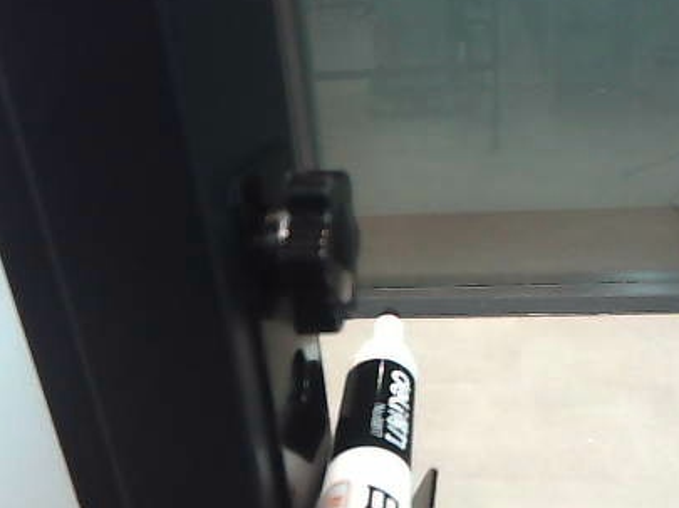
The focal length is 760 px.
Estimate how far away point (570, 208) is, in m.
1.779
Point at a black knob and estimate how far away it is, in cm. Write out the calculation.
Location: (312, 233)
Edges: (311, 171), (311, 332)
Size in the image = 332 - 171 = 161 px
Physical size ≈ 2.2 cm
Distance from the camera = focal length · physical size / size in the image = 760 · 2.2 / 161 = 10.4 cm
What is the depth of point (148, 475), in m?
0.103
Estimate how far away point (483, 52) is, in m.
1.634
